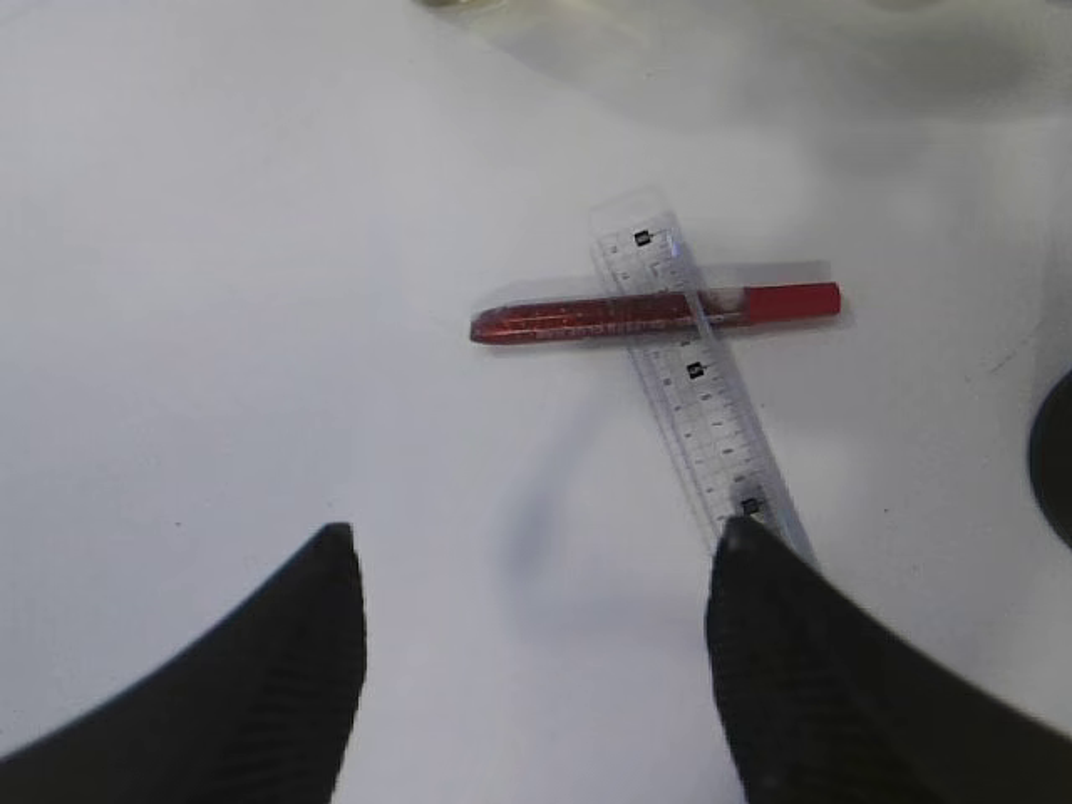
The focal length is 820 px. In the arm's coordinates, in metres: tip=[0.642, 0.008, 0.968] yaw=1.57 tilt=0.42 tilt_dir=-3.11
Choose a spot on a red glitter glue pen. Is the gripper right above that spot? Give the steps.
Red glitter glue pen: at (654, 310)
Going straight down, the gripper lands at: (530, 436)
Offset right in the image ~ 0.044 m
Offset up in the image ~ 0.045 m
Image right, in the arm's axes = (cos(yaw), sin(yaw)) = (cos(1.57), sin(1.57)) = (0.001, 1.000)
Image up, in the arm's axes = (-sin(yaw), cos(yaw)) = (-1.000, 0.001)
Move = offset right * image right + offset up * image up = 0.044 * (0.001, 1.000) + 0.045 * (-1.000, 0.001) = (-0.045, 0.044) m
Goal = tip + move = (0.642, 0.008) + (-0.045, 0.044) = (0.597, 0.052) m
Length of the move = sqrt((-0.045)**2 + 0.044**2) = 0.063 m
Lined up (within 0.02 m)? 0.063 >= 0.02, so no
